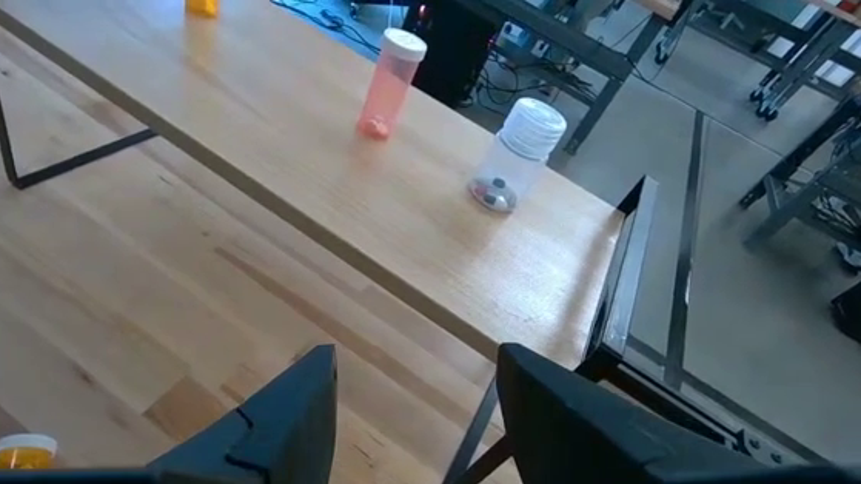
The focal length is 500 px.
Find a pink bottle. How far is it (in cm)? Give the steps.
Location: (404, 47)
Endpoints: (373, 138), (408, 33)
Size in pixels = √((408 − 373)² + (138 − 33)²) = 111 px
Actual size ≈ 6.5 cm
Depth = focal length × actual size / size in pixels = 500 × 6.5 / 111 = 29.3 cm
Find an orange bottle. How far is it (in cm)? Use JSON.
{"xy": [23, 452], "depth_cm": 25.1}
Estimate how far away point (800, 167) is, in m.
3.155
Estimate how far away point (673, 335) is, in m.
2.088
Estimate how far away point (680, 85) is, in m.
4.178
